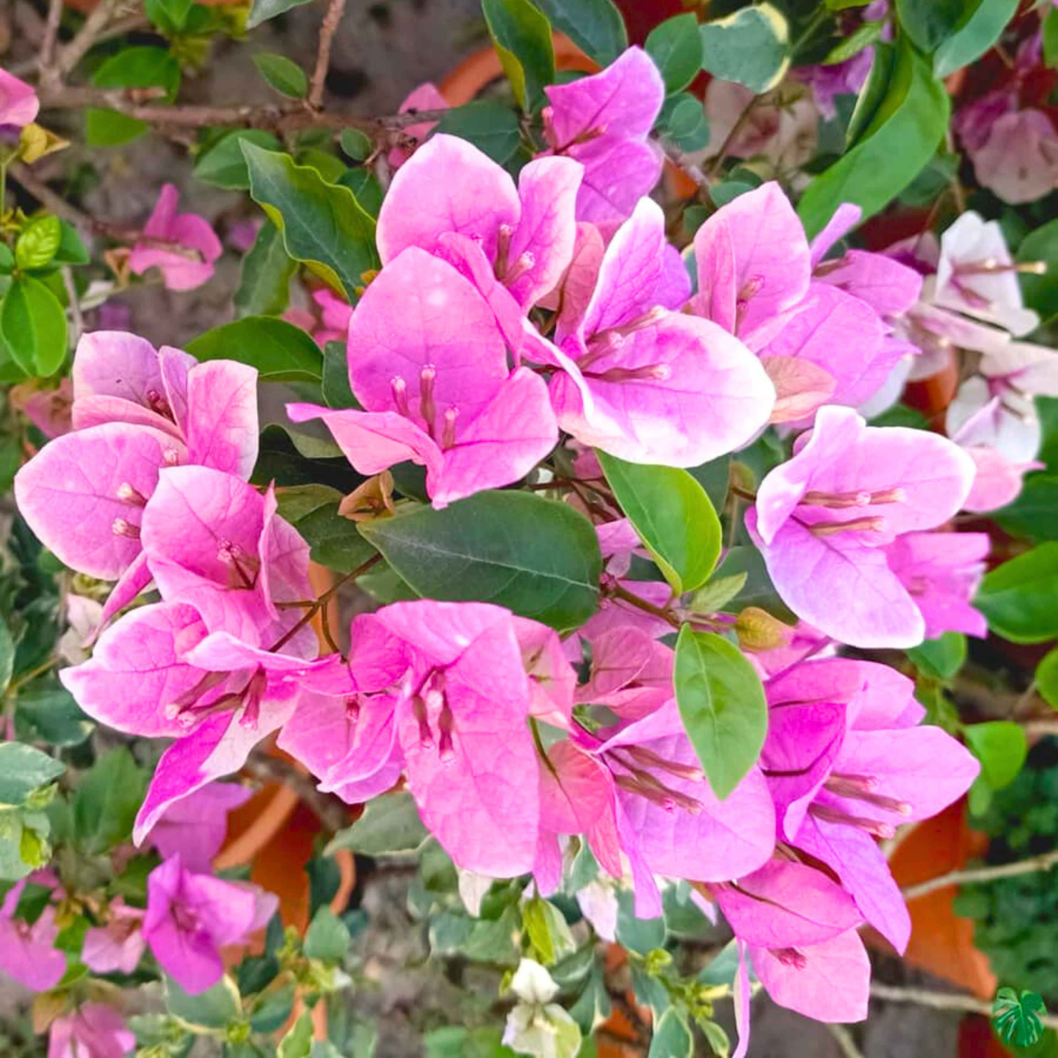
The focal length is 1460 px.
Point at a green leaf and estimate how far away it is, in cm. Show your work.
Pixel: (497, 555)
Edges: (360, 529), (601, 571)
Apparent size = √((601 - 360)² + (571 - 529)²) = 245 px
True size ≈ 4.3 cm
Distance from the camera = focal length × true size / apparent size = 1460 × 4.3 / 245 = 25.6 cm
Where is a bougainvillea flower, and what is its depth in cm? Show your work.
Pixel: (858, 772)
Edges: (831, 660), (900, 950)
Apparent size = √((900 - 831)² + (950 - 660)²) = 298 px
True size ≈ 5.5 cm
Distance from the camera = focal length × true size / apparent size = 1460 × 5.5 / 298 = 26.9 cm
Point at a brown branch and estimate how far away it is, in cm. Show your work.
Pixel: (224, 114)
Edges: (40, 98), (440, 118)
Apparent size = √((440 - 40)² + (118 - 98)²) = 400 px
True size ≈ 10.3 cm
Distance from the camera = focal length × true size / apparent size = 1460 × 10.3 / 400 = 37.6 cm
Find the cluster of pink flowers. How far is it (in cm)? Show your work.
Pixel: (490, 434)
Edges: (53, 545), (986, 545)
Apparent size = 986 - 53 = 933 px
True size ≈ 16.4 cm
Distance from the camera = focal length × true size / apparent size = 1460 × 16.4 / 933 = 25.7 cm
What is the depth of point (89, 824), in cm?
37.3
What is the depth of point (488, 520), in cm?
25.3
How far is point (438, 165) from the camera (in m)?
0.244
